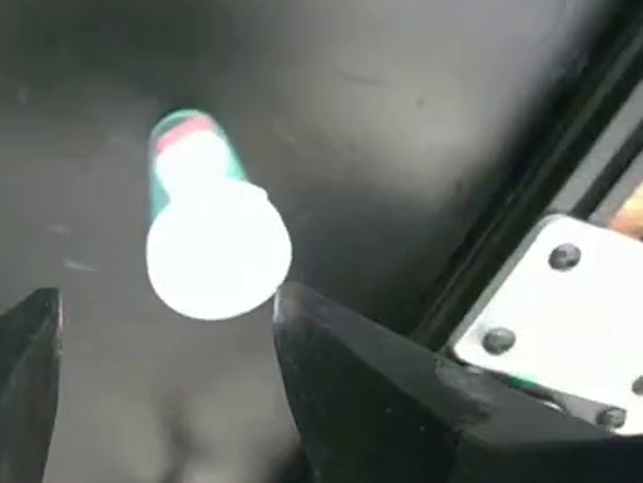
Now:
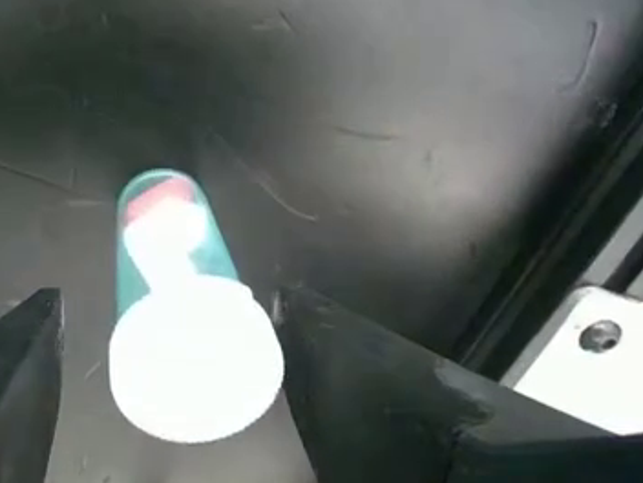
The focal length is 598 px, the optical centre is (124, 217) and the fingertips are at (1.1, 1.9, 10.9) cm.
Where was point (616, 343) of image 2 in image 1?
[577, 262]
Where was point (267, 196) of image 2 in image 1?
[278, 135]
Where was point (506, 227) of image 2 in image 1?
[488, 166]
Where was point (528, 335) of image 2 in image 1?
[503, 259]
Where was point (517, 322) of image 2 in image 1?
[495, 249]
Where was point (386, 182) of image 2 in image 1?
[382, 124]
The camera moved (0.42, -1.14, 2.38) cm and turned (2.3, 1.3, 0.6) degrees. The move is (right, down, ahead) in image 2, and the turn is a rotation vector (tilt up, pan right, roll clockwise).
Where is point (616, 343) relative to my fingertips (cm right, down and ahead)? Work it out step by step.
Match in image 1: (577, 262)
Lens distortion: small
Without the rotation = (577, 262) rotated by (-2.3, -1.3, -0.6) degrees = (558, 281)
Disparity in y = 281 - 343 = -62 px
Pixels from centre = 281 - 217 = 64 px
Depth = (focal length * move down - pixels from centre * move ahead) / disparity = (598 * (-1.14) - 64 * 2.38) / (-62) = (-681.72 - 152.32) / (-62) = -834.04 / (-62) = 13.5 cm
Right of the camera: about 11.3 cm
Down from the camera: about 2.9 cm
Offset = (right, down, depth) - fingertips = (11.3, 2.9, 13.5) - (1.1, 1.9, 10.9) = (10.2, 1.0, 2.6) cm
Between the fingers? no
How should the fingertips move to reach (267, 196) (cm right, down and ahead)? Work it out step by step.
Match in image 1: (278, 135)
Lens distortion: small
Without the rotation = (278, 135) rotated by (-2.3, -1.3, -0.6) degrees = (262, 158)
Disparity in y = 158 - 196 = -38 px
Pixels from centre = 158 - 217 = -59 px
Depth = (focal length * move down - pixels from centre * move ahead) / disparity = (598 * (-1.14) - (-59) * 2.38) / (-38) = (-681.72 - (-140.42)) / (-38) = -541.3 / (-38) = 14.2 cm
Right of the camera = (x - centre x) * depth / focal length = (267 - 124) * 14.2 / 598 = 3.4 cm
Down from the camera = (y - centre y) * depth / focal length = (196 - 217) * 14.2 / 598 = -0.5 cm
Offset = (right, down, depth) - fingertips = (3.4, -0.5, 14.2) - (1.1, 1.9, 10.9) = (2.3, -2.4, 3.3) cm
Between the fingers? no
